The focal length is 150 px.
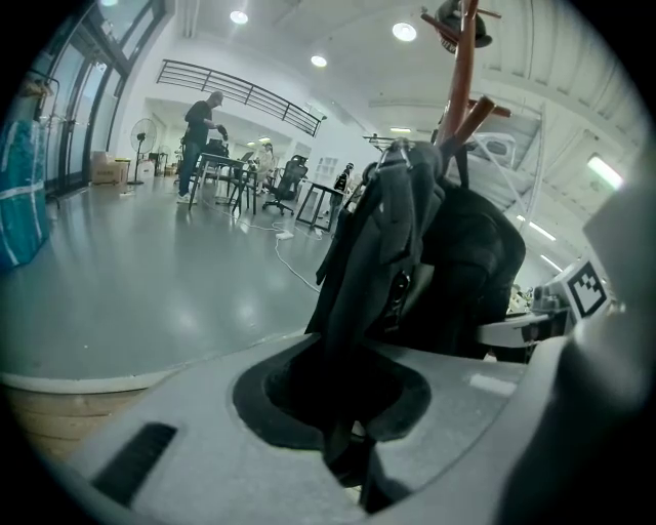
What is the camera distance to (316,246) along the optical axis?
1867 mm

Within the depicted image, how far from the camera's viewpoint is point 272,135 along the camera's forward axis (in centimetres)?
441.0

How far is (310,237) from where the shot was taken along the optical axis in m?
2.121

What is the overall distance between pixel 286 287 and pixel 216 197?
2524 millimetres

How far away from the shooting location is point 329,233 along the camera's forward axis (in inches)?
105.94

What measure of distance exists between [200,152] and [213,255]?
166.8cm

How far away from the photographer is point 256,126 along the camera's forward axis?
3871 millimetres

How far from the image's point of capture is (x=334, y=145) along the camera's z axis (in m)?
4.650

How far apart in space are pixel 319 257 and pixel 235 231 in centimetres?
95.6

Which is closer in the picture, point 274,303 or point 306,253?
point 274,303

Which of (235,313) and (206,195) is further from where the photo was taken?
(206,195)

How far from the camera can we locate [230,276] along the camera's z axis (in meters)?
0.909

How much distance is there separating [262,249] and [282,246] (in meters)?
0.240

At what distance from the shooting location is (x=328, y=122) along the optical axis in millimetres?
4841

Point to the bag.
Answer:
(474, 256)

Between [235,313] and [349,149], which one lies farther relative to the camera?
[349,149]

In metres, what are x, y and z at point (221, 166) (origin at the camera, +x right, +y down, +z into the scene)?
(-1.647, -1.439, 1.914)

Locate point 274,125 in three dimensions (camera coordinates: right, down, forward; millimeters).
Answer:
(-1830, -4571, 4152)
